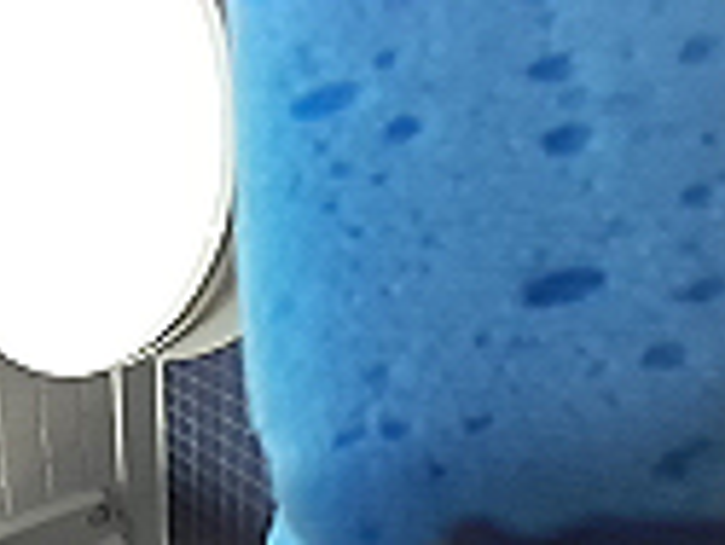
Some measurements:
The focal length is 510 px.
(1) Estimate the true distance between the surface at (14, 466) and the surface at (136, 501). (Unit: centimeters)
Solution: 32.5 cm.
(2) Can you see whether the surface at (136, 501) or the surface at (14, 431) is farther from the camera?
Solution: The surface at (136, 501).
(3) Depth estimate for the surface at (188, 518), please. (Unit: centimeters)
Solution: 116.4 cm.
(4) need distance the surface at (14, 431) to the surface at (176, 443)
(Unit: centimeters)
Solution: 34.7 cm.
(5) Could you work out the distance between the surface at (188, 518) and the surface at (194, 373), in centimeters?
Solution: 39.3 cm.
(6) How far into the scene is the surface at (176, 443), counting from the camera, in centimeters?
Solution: 113.7 cm.
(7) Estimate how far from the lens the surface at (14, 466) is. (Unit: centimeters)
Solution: 90.7 cm.
